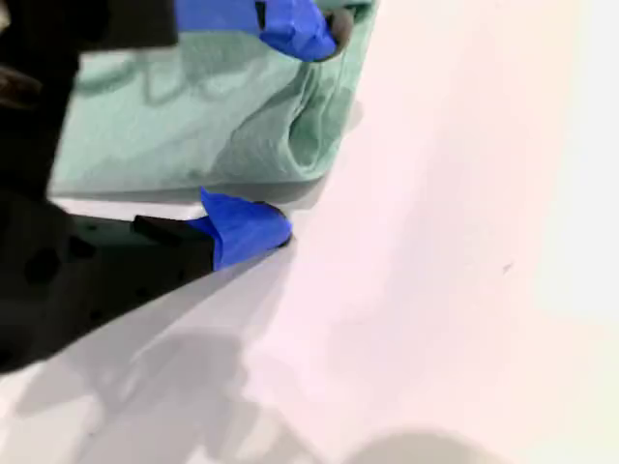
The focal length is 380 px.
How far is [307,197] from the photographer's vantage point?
0.300 ft
